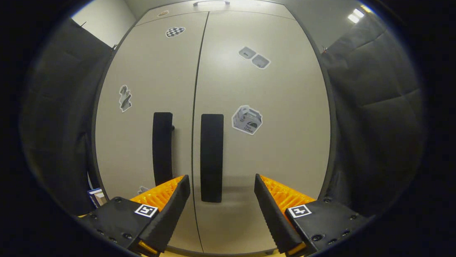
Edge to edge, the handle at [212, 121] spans 1.2 inches.
